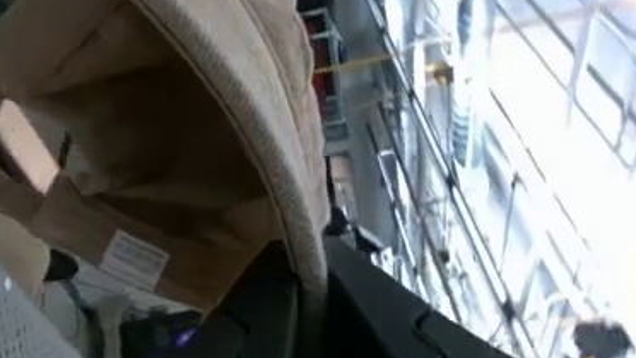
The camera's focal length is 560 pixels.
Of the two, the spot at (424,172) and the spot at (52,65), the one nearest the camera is the spot at (52,65).
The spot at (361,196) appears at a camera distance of 16.6 feet.
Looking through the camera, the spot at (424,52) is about 16.1 feet away.
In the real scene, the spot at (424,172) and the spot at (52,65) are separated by 16.4 feet, point to point.
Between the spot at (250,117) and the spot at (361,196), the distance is 16.4 feet.
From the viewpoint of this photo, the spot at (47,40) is 0.4 feet away.
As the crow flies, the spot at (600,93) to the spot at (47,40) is 13.7 feet.
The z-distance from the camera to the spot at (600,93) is 12.5 feet.
